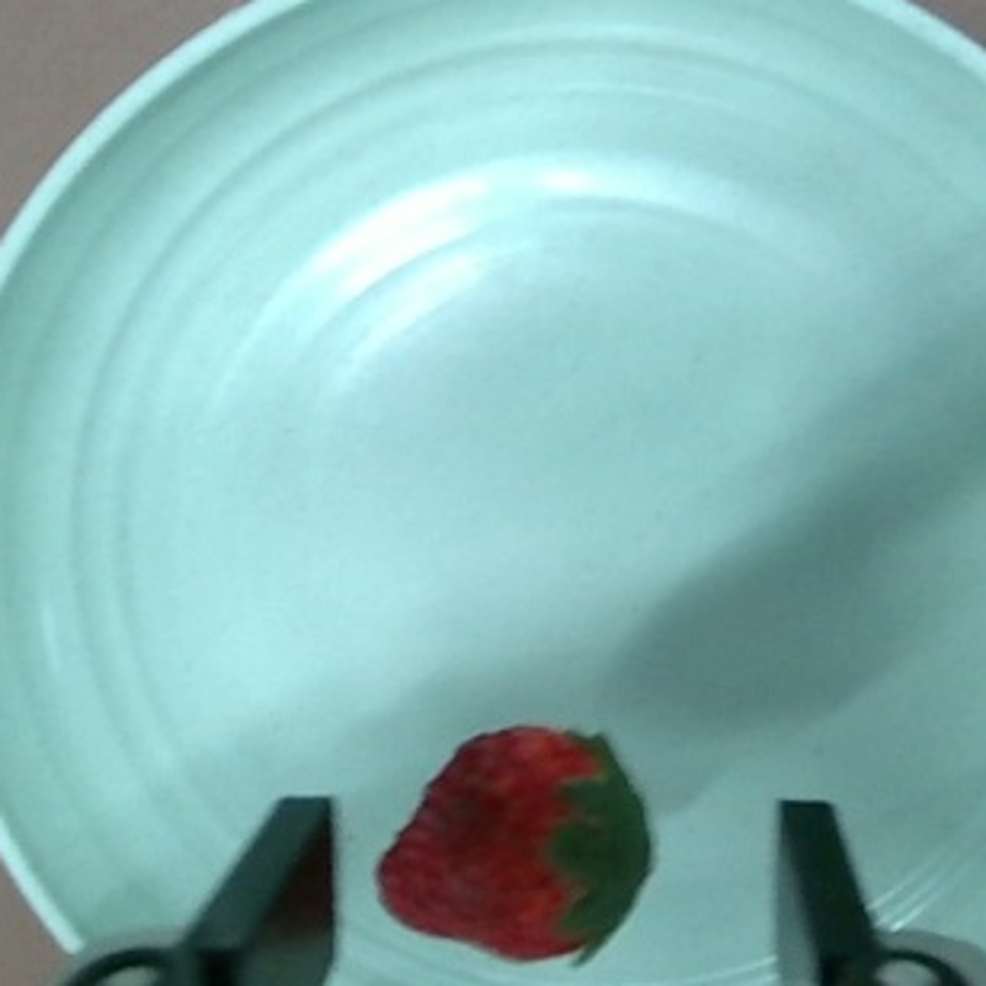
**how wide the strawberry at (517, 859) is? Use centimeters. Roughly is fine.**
3 centimeters.

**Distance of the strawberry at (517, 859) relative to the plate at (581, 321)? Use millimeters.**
82 millimeters.

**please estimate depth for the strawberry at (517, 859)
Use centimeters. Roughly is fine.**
15 centimeters.

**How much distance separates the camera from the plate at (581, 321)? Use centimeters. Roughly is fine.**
20 centimeters.

